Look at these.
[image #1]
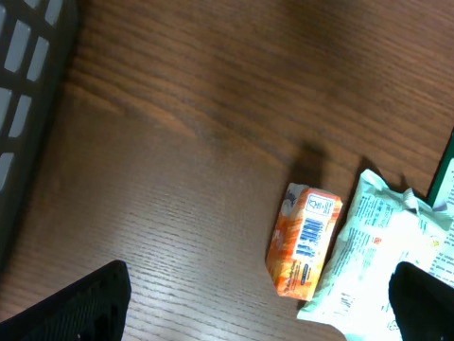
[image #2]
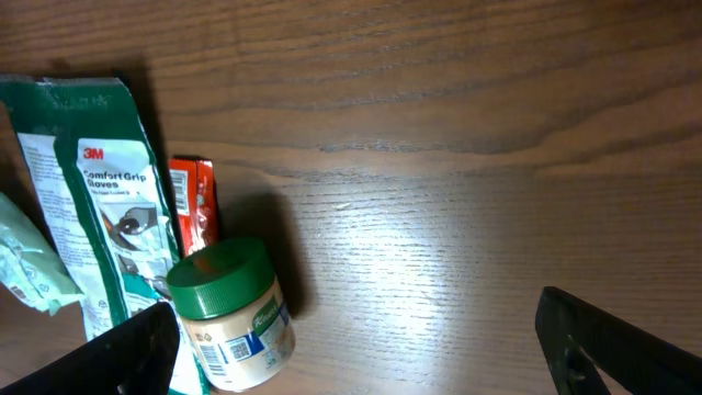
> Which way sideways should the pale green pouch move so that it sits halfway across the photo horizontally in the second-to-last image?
Left.
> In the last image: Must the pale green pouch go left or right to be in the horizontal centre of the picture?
Right.
